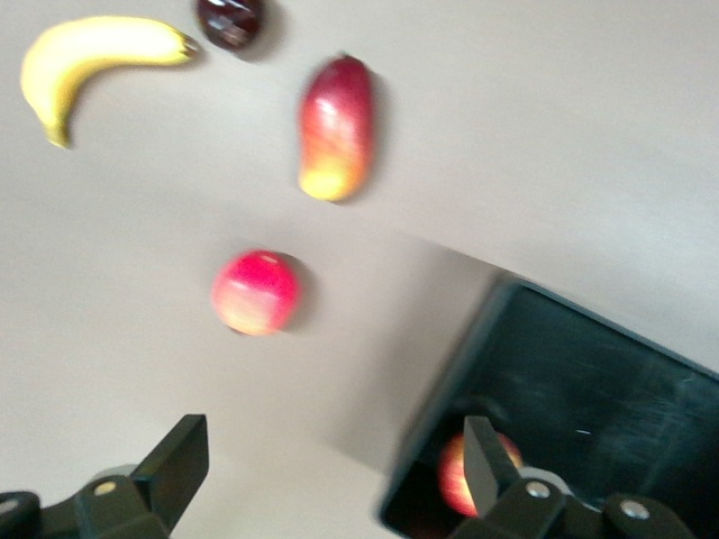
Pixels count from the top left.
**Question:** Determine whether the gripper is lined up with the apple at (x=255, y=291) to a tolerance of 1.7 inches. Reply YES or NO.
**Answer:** NO.

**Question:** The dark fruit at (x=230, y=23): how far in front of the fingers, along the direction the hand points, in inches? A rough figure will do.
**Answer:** 9 inches.

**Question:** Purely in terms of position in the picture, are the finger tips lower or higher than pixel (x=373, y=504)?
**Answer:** In the picture, the finger tips appear higher than pixel (x=373, y=504).

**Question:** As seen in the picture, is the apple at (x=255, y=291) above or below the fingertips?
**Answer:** In the picture, the apple at (x=255, y=291) is above the fingertips.

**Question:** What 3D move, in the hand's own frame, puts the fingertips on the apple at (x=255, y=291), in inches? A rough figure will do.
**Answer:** Left 3 inches, up 1 inch, forward 9 inches.

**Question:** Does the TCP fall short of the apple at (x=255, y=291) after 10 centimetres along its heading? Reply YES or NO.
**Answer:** YES.

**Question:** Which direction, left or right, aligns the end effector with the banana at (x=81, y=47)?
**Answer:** Left.

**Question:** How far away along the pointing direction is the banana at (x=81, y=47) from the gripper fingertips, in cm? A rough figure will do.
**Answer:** 26 centimetres.

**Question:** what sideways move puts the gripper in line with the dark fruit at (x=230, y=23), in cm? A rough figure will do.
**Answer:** Left 10 centimetres.

